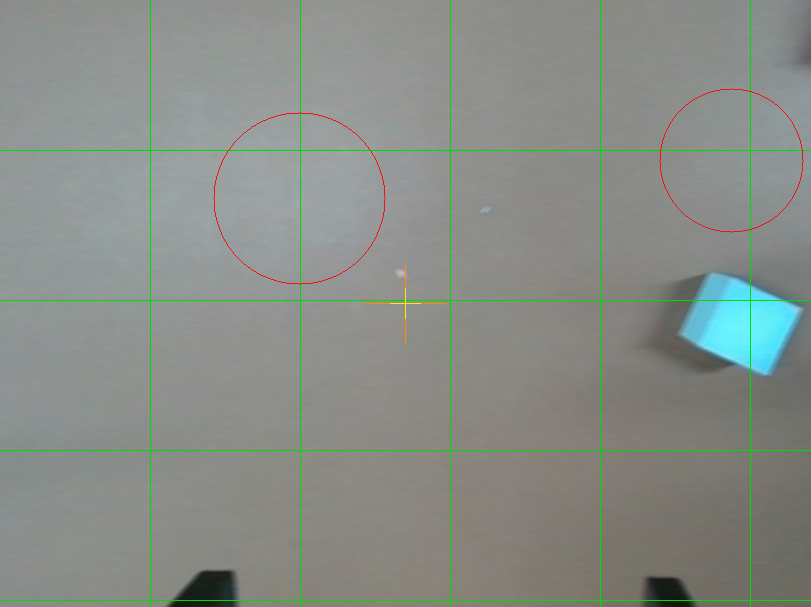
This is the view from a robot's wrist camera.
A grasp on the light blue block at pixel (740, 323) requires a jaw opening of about 0.08 metres.
